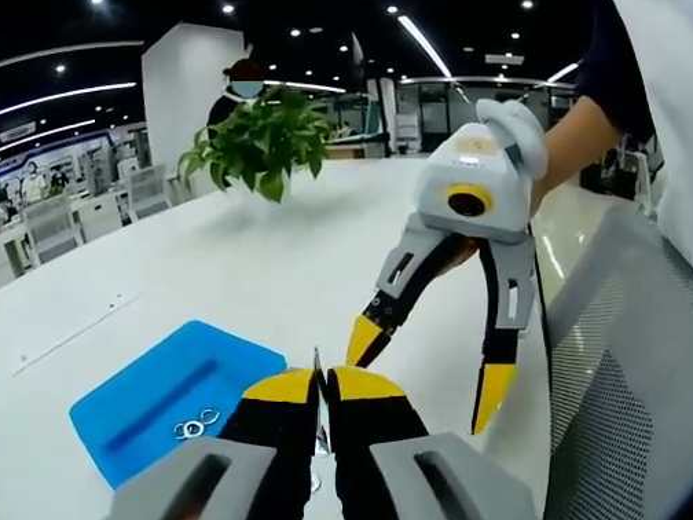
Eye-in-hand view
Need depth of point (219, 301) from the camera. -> ~38.6 centimetres
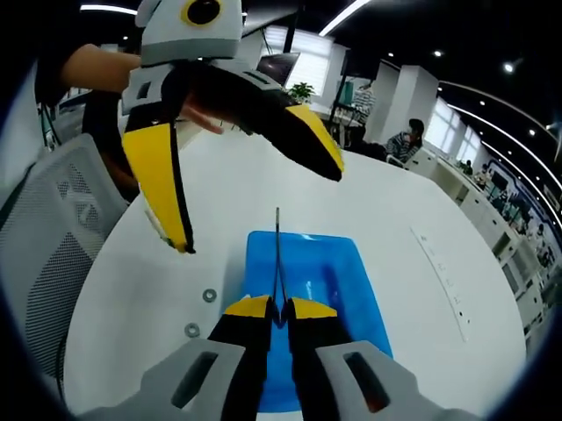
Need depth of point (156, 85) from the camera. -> ~6.8 centimetres
